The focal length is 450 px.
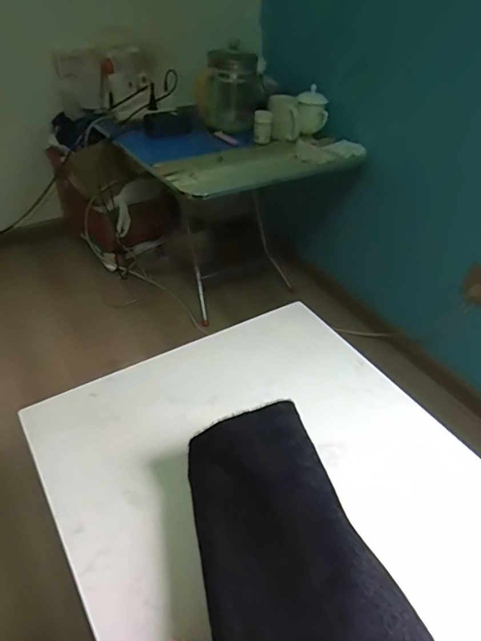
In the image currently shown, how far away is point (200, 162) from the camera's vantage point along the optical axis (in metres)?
1.101

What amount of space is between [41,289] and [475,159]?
4.535ft

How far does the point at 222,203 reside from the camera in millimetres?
1493

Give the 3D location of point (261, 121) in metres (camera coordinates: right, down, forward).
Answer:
(0.057, -0.530, 1.194)

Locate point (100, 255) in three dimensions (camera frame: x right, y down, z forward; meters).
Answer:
(-0.472, -0.219, 1.516)

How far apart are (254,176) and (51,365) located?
79.6cm

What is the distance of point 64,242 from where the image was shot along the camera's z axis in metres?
1.562

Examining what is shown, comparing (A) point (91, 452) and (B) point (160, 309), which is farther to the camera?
(B) point (160, 309)

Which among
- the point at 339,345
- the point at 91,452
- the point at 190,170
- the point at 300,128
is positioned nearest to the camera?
the point at 91,452

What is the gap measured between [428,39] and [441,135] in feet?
0.839

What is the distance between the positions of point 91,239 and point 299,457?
1.266 m

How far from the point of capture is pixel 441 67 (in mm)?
1219

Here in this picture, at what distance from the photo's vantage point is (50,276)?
1.450 metres

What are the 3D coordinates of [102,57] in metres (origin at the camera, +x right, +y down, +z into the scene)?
(-0.432, -0.823, 1.407)

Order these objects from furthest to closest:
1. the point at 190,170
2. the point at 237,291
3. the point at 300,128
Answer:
the point at 237,291 > the point at 300,128 > the point at 190,170

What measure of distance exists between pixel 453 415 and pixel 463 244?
55.8cm

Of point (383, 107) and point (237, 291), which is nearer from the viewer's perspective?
point (383, 107)

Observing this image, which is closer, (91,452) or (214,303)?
(91,452)

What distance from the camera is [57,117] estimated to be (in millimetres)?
1507

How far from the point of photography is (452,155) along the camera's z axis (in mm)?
1340

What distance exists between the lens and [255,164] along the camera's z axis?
1127mm

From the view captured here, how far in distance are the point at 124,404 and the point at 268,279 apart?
3.253ft

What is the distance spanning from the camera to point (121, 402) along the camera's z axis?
0.616 metres
